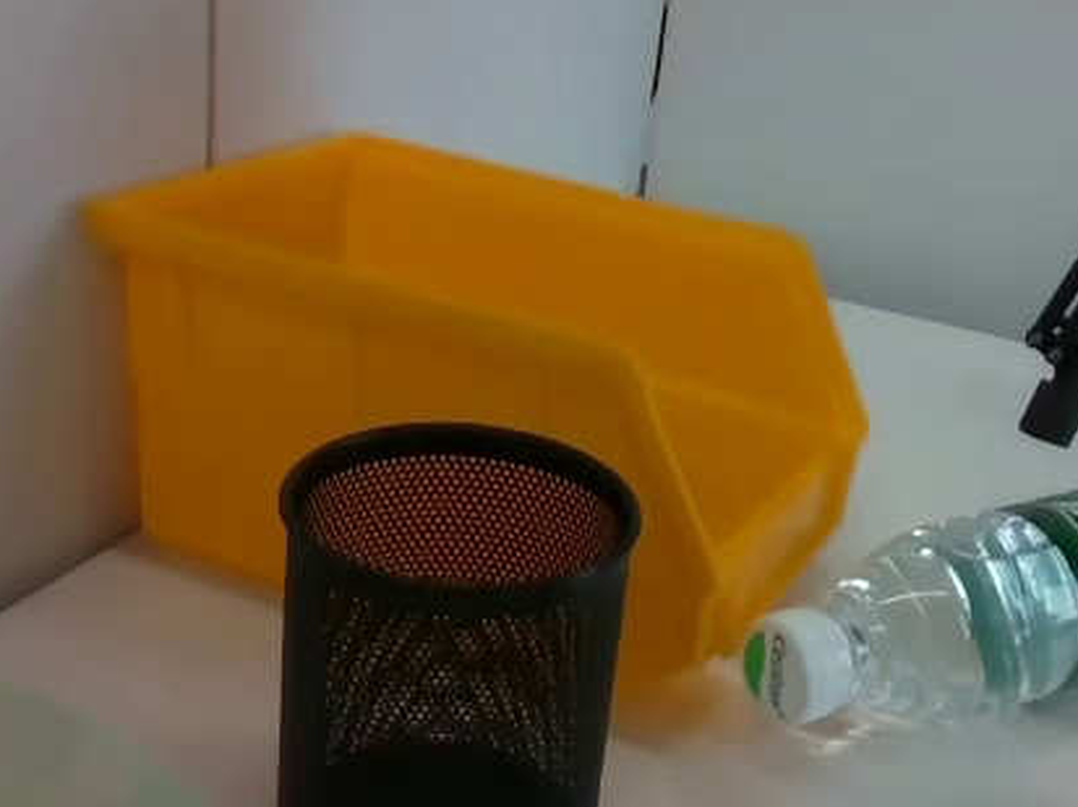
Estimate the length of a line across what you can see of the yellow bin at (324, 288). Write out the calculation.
Real size: about 23.7 cm
Edges: (129, 328), (843, 494)
Size in the image = sqrt((843 - 129)^2 + (494 - 328)^2) = 733 px
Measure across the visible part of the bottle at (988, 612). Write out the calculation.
Real size: about 5.7 cm
Edges: (967, 518), (1010, 706)
Size in the image = sqrt((1010 - 967)^2 + (706 - 518)^2) = 193 px
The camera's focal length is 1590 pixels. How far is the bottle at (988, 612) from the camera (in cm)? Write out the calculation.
Depth = focal length * real size / size in the image = 1590 * 5.7 / 193 = 47.0 cm
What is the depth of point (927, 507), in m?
0.632
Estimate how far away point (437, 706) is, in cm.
34.7
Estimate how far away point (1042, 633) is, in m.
0.470
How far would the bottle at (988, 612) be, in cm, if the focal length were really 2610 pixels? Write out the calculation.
Depth = focal length * real size / size in the image = 2610 * 5.7 / 193 = 77.1 cm
